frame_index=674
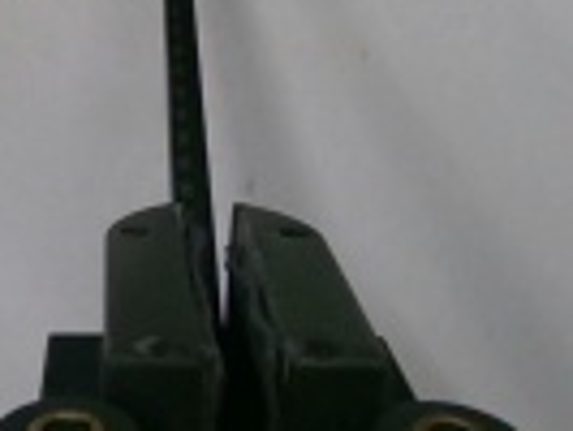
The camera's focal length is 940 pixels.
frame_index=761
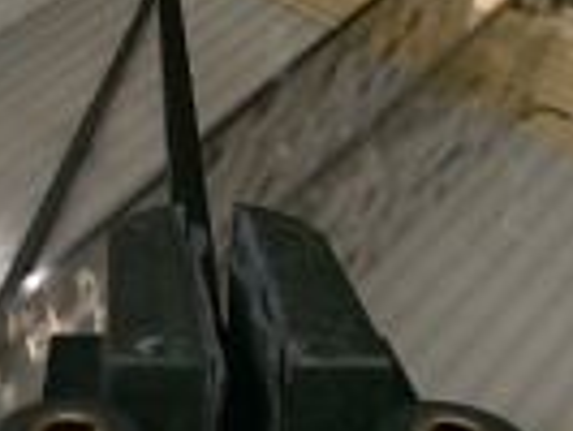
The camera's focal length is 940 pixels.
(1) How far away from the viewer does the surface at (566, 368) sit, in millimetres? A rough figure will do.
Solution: Approximately 292 millimeters
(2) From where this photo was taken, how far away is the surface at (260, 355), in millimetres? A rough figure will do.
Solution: Approximately 82 millimeters
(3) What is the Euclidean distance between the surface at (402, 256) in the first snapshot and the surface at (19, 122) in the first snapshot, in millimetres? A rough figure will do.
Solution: Approximately 74 millimeters
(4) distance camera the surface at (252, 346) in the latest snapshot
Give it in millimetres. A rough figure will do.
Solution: Approximately 87 millimeters
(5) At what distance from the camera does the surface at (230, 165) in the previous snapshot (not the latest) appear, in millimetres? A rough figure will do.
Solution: Approximately 171 millimeters
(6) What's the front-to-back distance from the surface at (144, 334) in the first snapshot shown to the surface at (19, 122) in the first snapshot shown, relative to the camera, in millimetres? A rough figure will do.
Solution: Approximately 95 millimeters
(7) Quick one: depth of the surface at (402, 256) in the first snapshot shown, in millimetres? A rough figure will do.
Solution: Approximately 164 millimeters
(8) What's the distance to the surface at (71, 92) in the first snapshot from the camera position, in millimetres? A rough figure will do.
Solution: Approximately 176 millimeters
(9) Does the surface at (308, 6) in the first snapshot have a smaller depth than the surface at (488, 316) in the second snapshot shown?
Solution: Yes
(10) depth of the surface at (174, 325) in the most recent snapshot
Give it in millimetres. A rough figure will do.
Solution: Approximately 80 millimeters
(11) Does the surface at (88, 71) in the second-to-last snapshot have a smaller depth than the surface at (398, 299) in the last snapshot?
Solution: Yes
